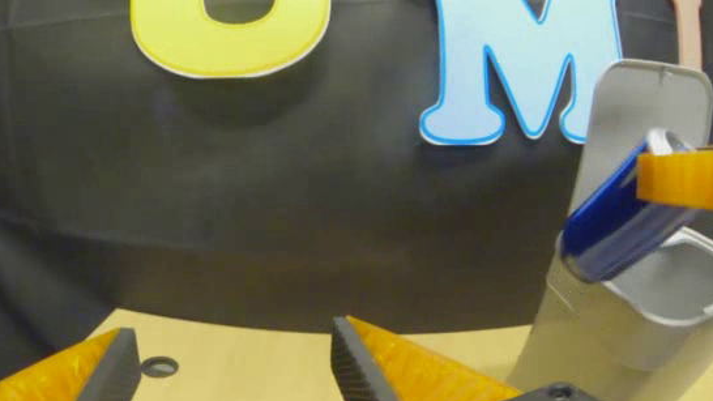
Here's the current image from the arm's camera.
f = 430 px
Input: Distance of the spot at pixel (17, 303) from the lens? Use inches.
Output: It's 24.6in away.
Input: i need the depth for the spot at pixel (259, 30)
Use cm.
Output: The depth is 53.4cm.
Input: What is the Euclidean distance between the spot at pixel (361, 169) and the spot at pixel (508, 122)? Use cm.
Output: The distance is about 23.9cm.
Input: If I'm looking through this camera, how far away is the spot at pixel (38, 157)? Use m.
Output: The spot at pixel (38, 157) sits about 0.551m away.
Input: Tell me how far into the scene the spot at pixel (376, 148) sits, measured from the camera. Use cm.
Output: 59.4cm.
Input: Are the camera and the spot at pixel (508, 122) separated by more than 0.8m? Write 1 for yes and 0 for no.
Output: 0
